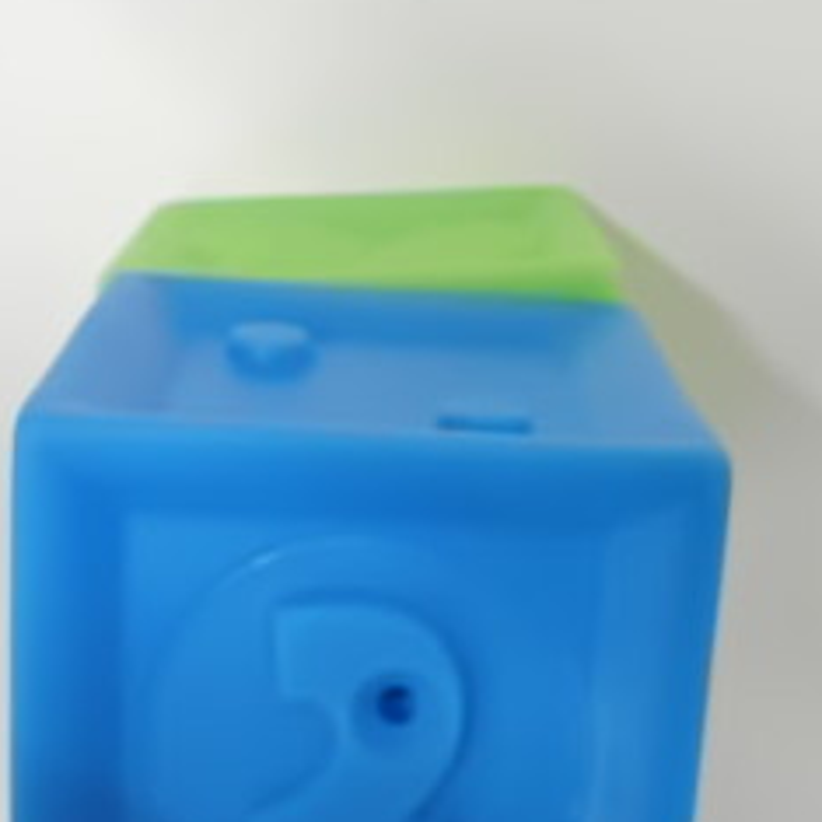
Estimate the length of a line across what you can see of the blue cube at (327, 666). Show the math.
Physical size: about 5.1 cm
Edge pixels: (16, 651), (705, 686)
Size in pixels = sqrt((705 - 16)^2 + (686 - 651)^2) = 690 px
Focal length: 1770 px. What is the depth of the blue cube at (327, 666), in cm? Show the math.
Distance from the camera = focal length * physical size / size in pixels = 1770 * 5.1 / 690 = 13.1 cm
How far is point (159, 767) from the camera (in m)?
0.134
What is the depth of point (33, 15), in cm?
22.3
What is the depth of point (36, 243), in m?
0.231
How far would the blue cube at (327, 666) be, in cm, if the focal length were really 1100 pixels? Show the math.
Distance from the camera = focal length * physical size / size in pixels = 1100 * 5.1 / 690 = 8.1 cm
